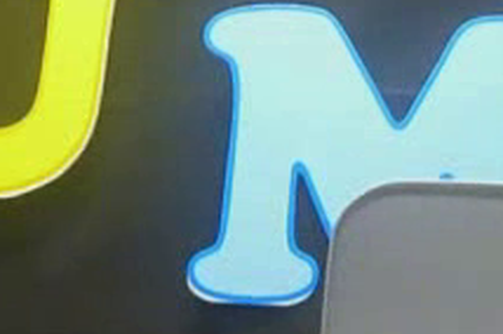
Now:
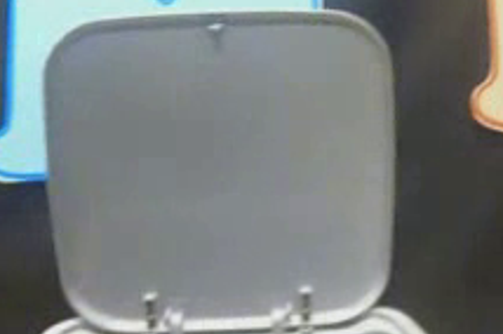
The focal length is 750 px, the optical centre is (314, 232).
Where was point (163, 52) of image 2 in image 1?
[469, 223]
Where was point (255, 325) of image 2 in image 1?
out of view
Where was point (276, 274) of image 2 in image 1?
out of view
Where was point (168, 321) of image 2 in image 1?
out of view
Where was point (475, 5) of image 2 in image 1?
out of view
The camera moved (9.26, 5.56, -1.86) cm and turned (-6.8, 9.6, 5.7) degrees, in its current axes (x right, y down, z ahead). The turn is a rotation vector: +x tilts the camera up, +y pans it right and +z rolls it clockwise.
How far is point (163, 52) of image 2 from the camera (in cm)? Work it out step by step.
Same point in image 1: (469, 223)
Lens distortion: too large to triangulate
Estimated depth ≈ 39.3 cm
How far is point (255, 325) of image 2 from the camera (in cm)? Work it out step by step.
Same point in image 1: out of view, so can't triangulate
Estimated depth ≈ 43.8 cm
